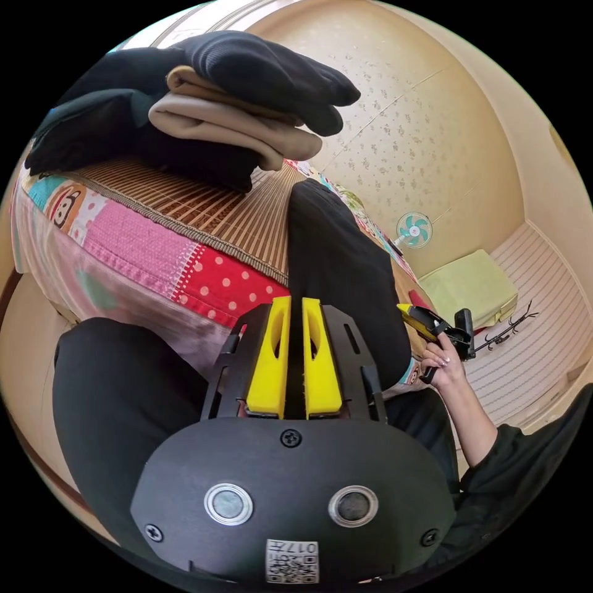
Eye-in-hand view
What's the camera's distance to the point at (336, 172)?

Roughly 1291 millimetres from the viewpoint.

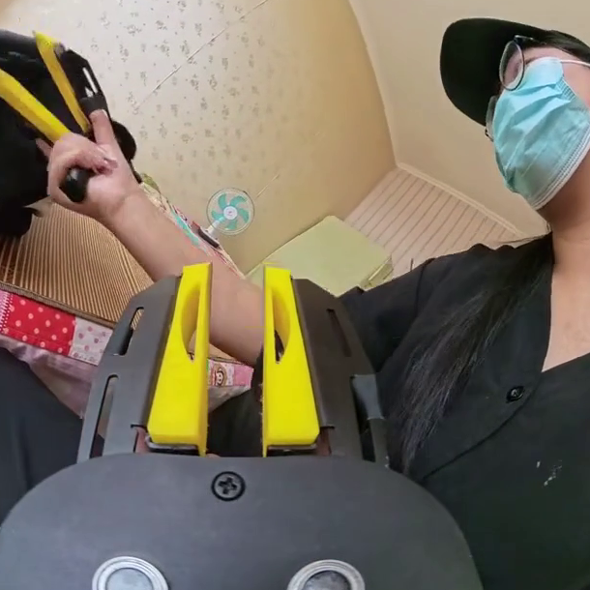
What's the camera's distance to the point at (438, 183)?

Roughly 2976 millimetres from the viewpoint.

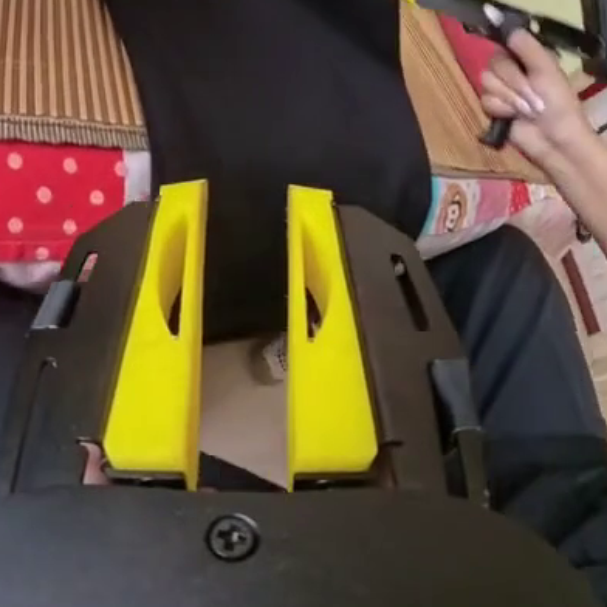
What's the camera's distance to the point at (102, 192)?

Roughly 216 millimetres from the viewpoint.

